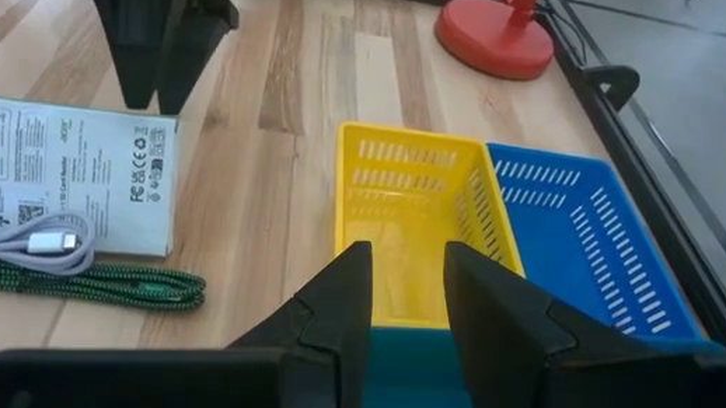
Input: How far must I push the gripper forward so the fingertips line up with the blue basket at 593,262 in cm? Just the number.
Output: 21.7
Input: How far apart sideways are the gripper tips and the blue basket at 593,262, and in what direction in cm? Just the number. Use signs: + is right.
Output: 16.8
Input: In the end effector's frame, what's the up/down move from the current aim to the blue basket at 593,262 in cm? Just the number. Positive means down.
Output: 13.1
